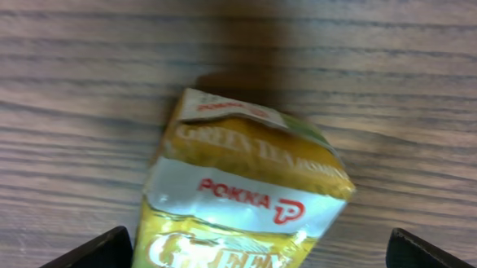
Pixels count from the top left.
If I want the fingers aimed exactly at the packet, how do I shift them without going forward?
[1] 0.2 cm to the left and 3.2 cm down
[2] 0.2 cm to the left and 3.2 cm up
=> 2
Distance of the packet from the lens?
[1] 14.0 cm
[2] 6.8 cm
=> 2
